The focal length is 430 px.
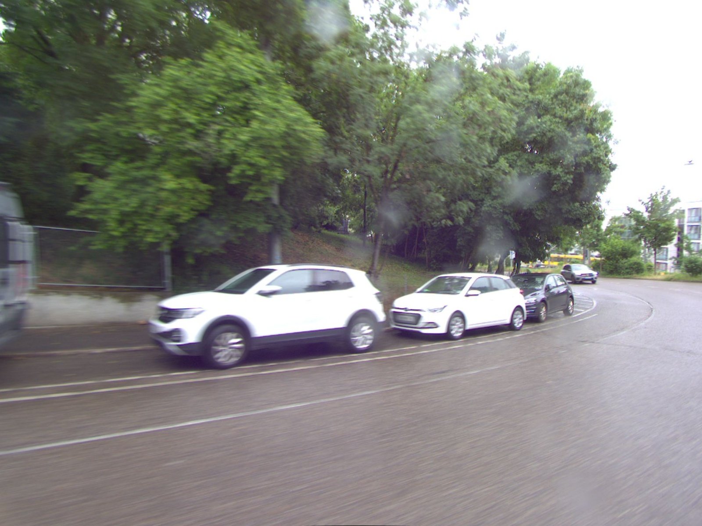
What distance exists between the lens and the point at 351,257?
24.6 metres

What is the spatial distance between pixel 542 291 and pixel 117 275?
11944 millimetres

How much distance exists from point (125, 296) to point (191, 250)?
1.66 metres

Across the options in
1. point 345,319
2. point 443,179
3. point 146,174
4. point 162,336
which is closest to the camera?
point 162,336

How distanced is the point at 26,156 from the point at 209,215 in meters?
4.14

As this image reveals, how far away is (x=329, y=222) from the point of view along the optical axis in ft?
162

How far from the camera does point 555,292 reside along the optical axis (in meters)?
14.0

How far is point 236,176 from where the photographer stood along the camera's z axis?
8.05 metres

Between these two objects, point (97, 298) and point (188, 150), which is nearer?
point (188, 150)

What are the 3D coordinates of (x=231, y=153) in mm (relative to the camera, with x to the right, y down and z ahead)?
(-2318, -2044, 8469)

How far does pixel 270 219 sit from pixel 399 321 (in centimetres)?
391

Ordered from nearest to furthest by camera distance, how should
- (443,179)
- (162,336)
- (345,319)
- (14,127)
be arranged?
(162,336) → (345,319) → (14,127) → (443,179)

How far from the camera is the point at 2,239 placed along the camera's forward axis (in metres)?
6.29

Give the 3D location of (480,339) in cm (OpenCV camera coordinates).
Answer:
(296, 169, 981)

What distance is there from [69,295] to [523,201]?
53.0 ft

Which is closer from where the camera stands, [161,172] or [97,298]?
[161,172]

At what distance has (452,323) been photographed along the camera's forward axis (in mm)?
9704

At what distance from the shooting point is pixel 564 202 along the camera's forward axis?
18.1 m

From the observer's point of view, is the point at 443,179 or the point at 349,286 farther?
the point at 443,179

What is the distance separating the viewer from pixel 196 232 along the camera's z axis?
29.6 ft

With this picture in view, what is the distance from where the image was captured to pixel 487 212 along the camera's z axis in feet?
60.0

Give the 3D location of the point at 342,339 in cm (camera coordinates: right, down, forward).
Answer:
(-15, 133, 783)

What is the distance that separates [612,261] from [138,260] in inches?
1898
